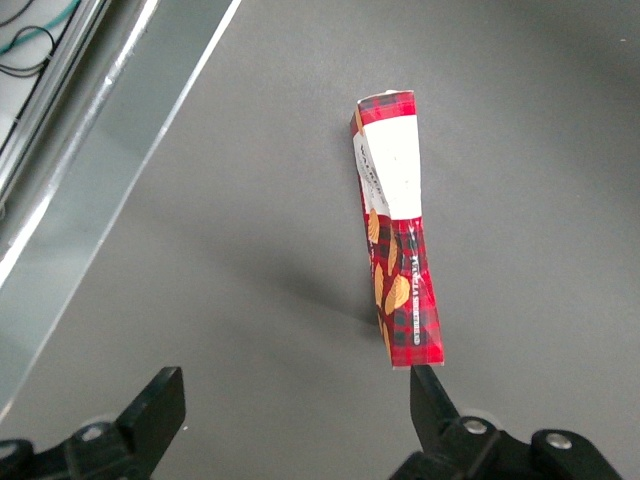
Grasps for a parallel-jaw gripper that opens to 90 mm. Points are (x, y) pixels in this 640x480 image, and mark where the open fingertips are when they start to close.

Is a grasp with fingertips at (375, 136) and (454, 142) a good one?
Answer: No

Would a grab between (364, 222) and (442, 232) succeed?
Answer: Yes

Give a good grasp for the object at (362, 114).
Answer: [[362, 245], [448, 235]]

